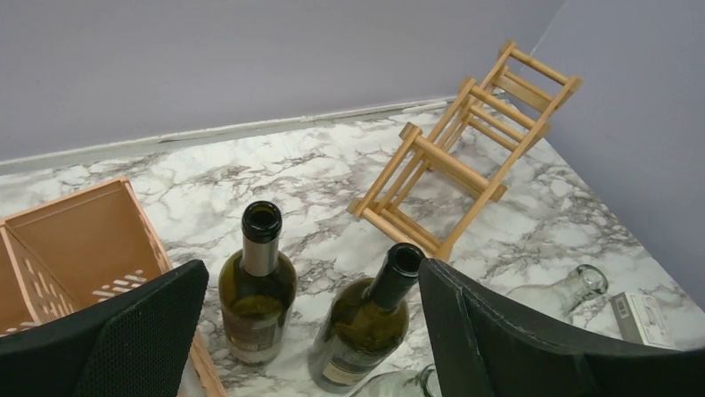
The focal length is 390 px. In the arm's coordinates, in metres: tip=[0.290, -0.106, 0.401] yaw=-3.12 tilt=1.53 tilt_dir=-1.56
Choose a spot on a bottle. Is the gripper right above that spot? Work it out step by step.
Bottle: at (257, 276)
Going straight down, the gripper lands: below the picture
Offset right in the picture: about -0.024 m
Offset up in the picture: about 0.083 m
Picture right, in the arm's axes = (cos(yaw), sin(yaw)) = (cos(-3.12), sin(-3.12)) = (-1.000, -0.022)
Picture up, in the arm's axes = (-sin(yaw), cos(yaw)) = (0.022, -1.000)
Move = offset right * picture right + offset up * picture up = -0.024 * (-1.000, -0.022) + 0.083 * (0.022, -1.000) = (0.026, -0.082) m
Goal = tip + move = (0.290, -0.106) + (0.026, -0.082) = (0.316, -0.188) m
Distance to move = sqrt(0.026^2 + (-0.082)^2) = 0.086 m
Lined up (within 0.02 m)? 0.086 >= 0.02, so no
